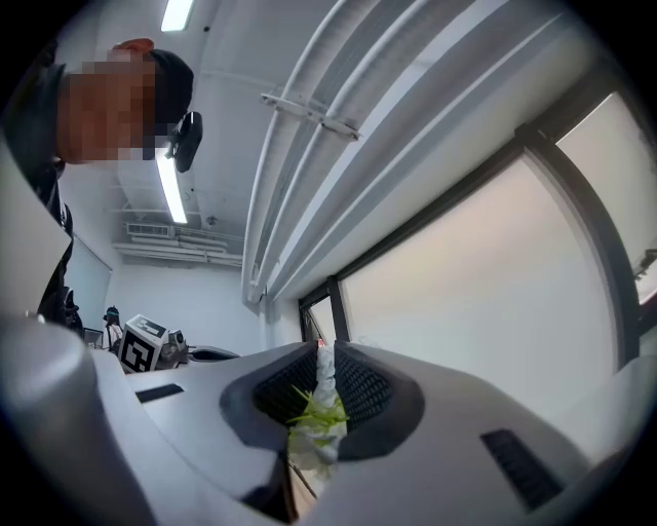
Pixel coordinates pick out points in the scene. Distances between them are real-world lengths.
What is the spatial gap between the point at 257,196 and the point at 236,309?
2.296m

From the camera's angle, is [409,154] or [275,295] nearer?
[409,154]

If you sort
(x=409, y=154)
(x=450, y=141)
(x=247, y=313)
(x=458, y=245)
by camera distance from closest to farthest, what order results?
(x=450, y=141) < (x=409, y=154) < (x=458, y=245) < (x=247, y=313)

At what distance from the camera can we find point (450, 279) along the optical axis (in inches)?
25.55

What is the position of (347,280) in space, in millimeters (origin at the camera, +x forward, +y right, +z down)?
(1353, 169, 156)

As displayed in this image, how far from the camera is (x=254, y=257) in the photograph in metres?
1.291

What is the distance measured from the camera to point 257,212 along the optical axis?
853 millimetres

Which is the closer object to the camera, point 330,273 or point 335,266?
point 335,266

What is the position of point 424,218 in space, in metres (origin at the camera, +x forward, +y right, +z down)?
(0.730, 0.510, -0.239)

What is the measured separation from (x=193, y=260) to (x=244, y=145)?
203.1 centimetres

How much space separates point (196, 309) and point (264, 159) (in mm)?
2703

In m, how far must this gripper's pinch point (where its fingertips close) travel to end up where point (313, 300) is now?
1.656

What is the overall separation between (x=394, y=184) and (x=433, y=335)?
2.519 feet

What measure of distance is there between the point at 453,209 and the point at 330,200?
68.1 centimetres

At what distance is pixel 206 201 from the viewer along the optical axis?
180.8cm

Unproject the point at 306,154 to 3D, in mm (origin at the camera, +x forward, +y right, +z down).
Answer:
(616, -99, -493)

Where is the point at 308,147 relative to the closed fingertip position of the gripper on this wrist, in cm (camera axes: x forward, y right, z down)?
(48.9, -8.2, -57.0)

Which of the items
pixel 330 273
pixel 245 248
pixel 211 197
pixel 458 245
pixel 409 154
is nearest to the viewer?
pixel 409 154

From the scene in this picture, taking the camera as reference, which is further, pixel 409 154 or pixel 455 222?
pixel 455 222

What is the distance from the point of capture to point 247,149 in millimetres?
1358

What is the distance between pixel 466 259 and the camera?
586 millimetres

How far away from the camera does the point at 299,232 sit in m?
1.134

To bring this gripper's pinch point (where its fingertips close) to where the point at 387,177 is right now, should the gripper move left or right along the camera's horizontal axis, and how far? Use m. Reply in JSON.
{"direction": "right", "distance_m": 0.274}

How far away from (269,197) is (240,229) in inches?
79.44

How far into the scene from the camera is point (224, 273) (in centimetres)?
251.9

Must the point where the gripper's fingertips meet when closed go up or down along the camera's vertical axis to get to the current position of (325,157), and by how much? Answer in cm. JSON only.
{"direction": "up", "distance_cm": 52.9}

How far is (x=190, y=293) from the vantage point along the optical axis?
83.26 inches
